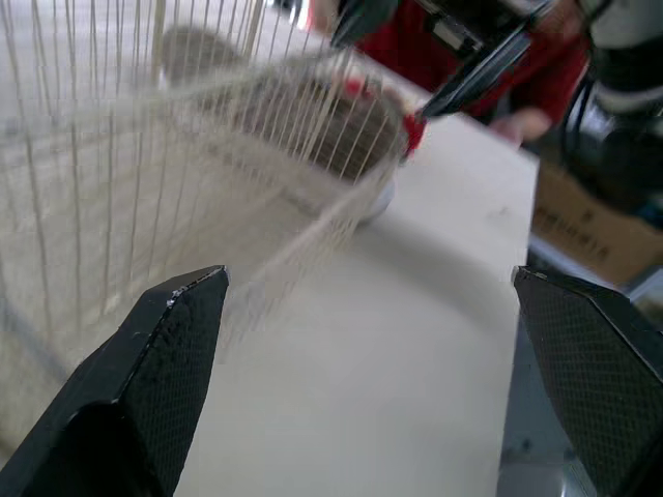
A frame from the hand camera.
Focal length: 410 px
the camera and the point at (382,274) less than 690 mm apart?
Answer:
Yes.
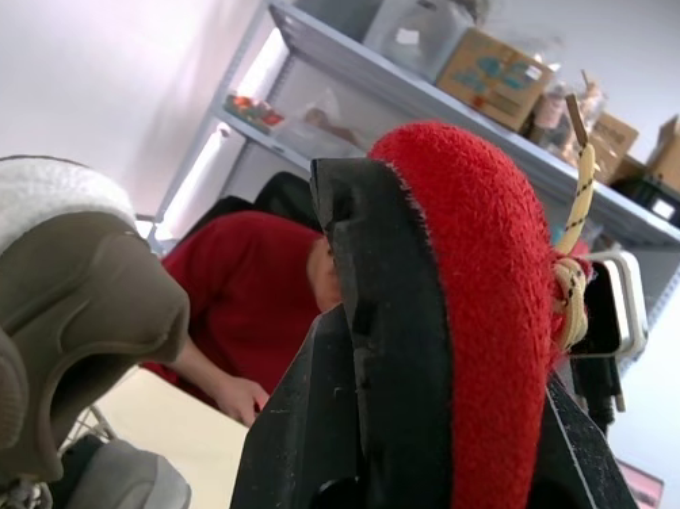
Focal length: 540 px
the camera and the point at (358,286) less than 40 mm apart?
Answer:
No.
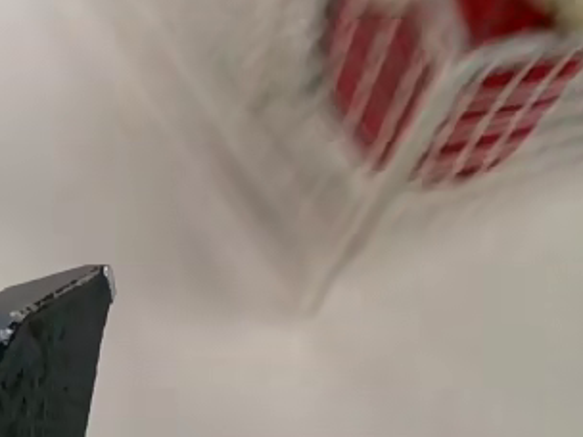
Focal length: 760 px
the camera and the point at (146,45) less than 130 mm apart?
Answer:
No.
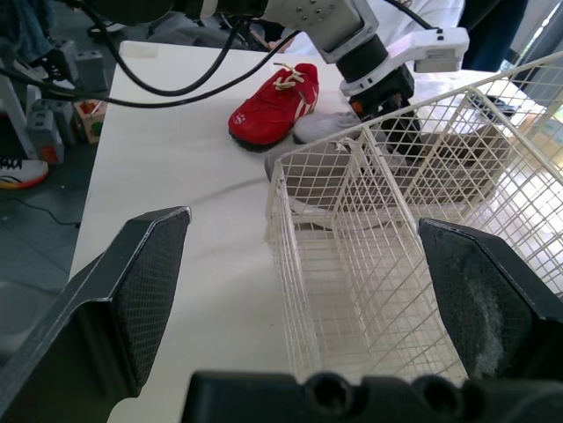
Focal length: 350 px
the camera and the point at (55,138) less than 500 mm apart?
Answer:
No.
